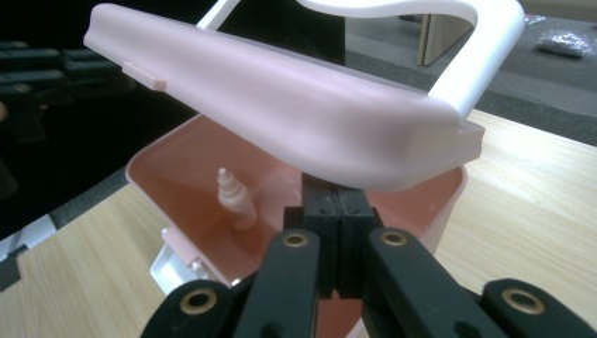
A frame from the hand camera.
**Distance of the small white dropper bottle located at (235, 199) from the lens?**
Approx. 299 mm.

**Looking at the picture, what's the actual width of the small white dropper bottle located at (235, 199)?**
Approx. 31 mm.

